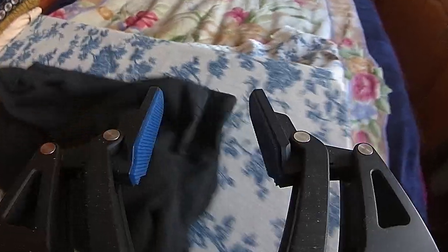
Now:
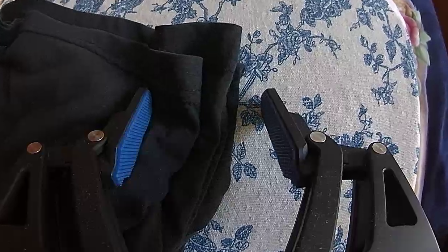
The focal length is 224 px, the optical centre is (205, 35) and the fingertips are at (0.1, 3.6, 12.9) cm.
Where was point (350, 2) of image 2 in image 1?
[301, 76]
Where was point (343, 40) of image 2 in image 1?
[293, 102]
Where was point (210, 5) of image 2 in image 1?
[202, 77]
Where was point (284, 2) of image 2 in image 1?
[253, 77]
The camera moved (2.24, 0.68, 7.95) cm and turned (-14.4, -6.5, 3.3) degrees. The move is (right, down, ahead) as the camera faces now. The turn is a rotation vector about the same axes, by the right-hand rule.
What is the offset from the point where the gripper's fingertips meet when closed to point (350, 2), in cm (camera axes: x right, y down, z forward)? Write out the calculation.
In image 1: (301, 76)
Lens distortion: too large to triangulate
Estimated depth ≈ 15.5 cm
Right of the camera ≈ 12.0 cm
Down from the camera ≈ -2.7 cm
Offset = (right, down, depth) - fingertips = (12.0, -2.7, 15.5) - (0.1, 3.6, 12.9) = (11.9, -6.3, 2.6) cm
Between the fingers? no
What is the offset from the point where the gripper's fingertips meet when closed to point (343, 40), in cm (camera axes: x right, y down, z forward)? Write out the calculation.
In image 1: (293, 102)
Lens distortion: too large to triangulate
Estimated depth ≈ 13.7 cm
Right of the camera ≈ 9.8 cm
Down from the camera ≈ 0.3 cm
Offset = (right, down, depth) - fingertips = (9.8, 0.3, 13.7) - (0.1, 3.6, 12.9) = (9.7, -3.3, 0.8) cm
Between the fingers? no
